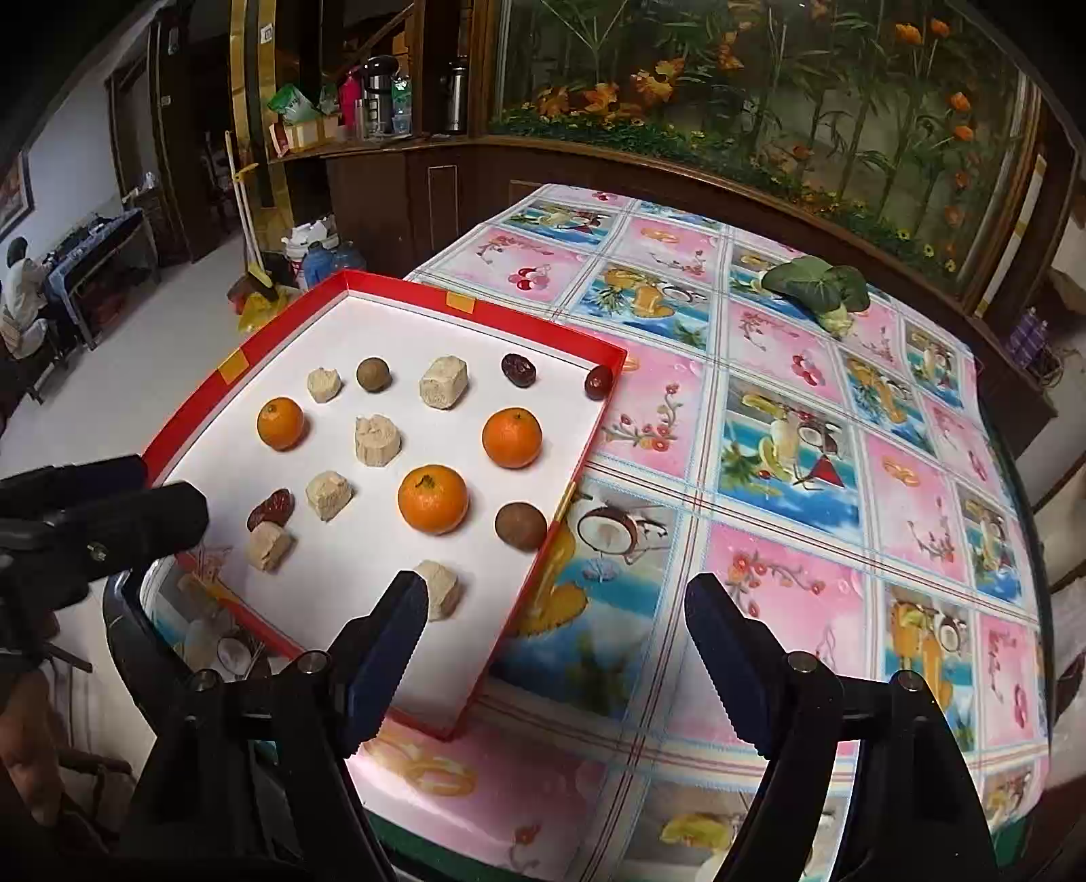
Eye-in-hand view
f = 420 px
**Where, left or right, would the red-rimmed white tray located at [337, 568] be in a top-bottom flipped copy of the picture? Answer in JSON.**
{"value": "left"}

**Which way should a virtual pan shift the view, left or right, so that the red-rimmed white tray located at [337, 568] drifts toward the edge? Answer in JSON.**
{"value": "right"}

